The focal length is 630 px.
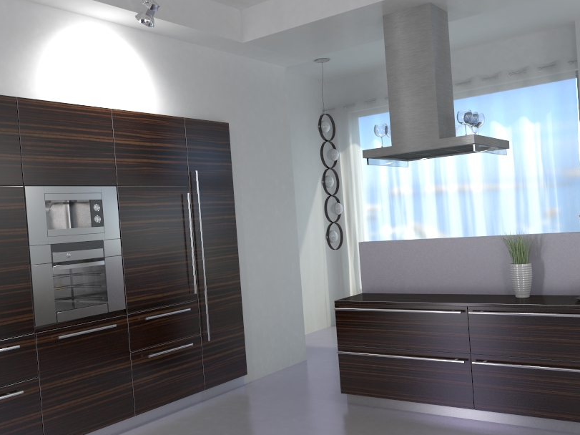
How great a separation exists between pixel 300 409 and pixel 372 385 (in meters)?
0.62

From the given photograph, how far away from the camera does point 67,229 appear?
4.47 m

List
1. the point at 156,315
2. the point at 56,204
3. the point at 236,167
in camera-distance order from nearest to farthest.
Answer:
the point at 56,204
the point at 156,315
the point at 236,167

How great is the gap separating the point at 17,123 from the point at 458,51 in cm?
573

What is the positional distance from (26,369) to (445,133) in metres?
3.68

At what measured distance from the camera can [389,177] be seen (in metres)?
8.60

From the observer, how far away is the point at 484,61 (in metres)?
7.93

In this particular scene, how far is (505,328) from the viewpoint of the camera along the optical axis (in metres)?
4.41

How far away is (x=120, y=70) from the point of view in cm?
505

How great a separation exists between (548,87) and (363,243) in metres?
3.49

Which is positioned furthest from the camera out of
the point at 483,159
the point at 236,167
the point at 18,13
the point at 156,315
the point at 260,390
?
the point at 483,159

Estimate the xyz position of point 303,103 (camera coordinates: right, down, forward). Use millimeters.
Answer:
(183, -1567, 8781)

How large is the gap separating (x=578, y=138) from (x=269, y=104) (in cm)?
363

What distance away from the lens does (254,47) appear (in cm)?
607

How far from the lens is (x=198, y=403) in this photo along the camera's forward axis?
5.48 metres

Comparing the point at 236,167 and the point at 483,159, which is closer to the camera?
the point at 236,167

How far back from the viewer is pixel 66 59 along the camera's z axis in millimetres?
4631

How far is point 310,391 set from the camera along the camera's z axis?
5627 mm

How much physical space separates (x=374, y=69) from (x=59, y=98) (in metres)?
5.19

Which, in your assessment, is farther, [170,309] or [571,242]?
[170,309]

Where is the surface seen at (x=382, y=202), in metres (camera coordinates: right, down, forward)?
(1.25, -0.21, 8.73)

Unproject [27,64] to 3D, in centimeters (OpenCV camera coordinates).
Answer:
(-183, -107, 437)

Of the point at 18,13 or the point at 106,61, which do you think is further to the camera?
the point at 106,61
